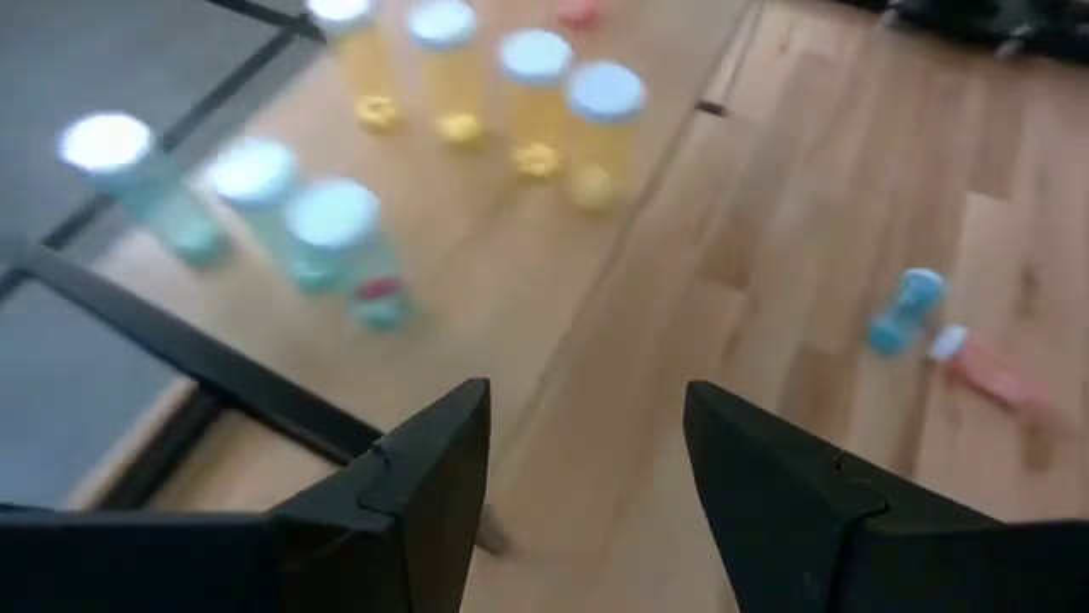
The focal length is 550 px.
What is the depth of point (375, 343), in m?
0.218
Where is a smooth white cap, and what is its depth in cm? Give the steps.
Location: (334, 213)
Opposite edges: (286, 214), (378, 214)
Size in the image = 378 - 286 = 92 px
Actual size ≈ 2.8 cm
Depth = focal length · actual size / size in the image = 550 · 2.8 / 92 = 16.7 cm
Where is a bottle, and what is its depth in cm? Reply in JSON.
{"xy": [108, 145], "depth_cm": 18.6}
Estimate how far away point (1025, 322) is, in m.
0.381
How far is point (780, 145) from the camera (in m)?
0.463
